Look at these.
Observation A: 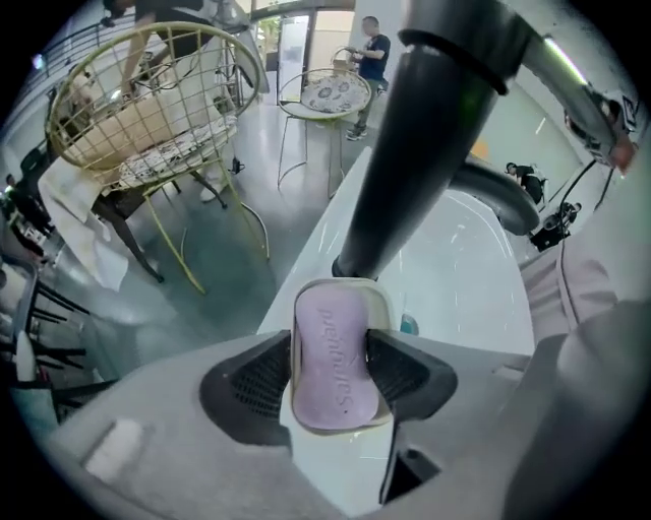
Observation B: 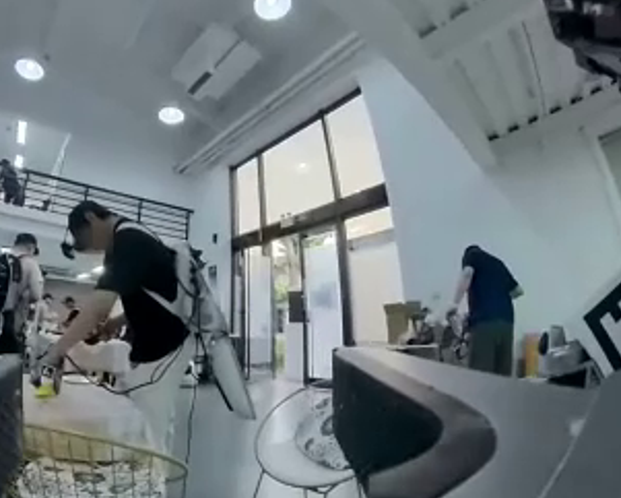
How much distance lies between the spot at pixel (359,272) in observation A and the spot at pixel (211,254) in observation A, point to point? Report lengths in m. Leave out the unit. 0.785
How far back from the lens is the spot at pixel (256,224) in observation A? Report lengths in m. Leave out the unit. 0.766
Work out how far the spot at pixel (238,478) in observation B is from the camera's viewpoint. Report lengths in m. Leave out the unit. 1.722
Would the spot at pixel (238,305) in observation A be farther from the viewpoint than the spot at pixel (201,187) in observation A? no
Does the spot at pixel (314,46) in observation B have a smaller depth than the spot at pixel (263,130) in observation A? no
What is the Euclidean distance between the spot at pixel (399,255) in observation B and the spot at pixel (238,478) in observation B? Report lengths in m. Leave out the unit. 2.963
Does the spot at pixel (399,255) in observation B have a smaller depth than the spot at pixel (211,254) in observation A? no
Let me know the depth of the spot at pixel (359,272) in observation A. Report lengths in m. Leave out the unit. 0.125
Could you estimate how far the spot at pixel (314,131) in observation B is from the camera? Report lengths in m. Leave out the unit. 5.490
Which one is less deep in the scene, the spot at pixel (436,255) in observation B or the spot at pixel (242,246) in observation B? spot at pixel (436,255) in observation B
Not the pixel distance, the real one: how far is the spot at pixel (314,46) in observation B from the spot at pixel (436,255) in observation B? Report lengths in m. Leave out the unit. 3.770
